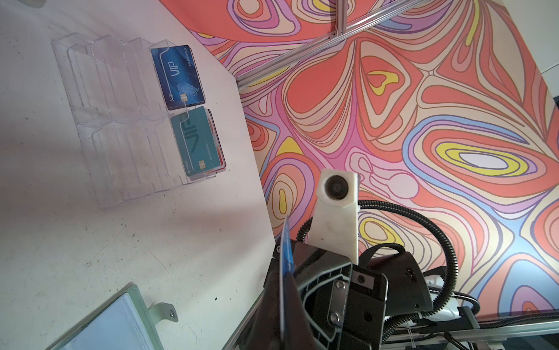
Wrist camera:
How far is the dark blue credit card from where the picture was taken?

30.3 cm

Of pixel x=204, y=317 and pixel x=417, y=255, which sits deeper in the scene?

pixel x=417, y=255

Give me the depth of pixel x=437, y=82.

67.6 cm

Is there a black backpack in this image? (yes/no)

no

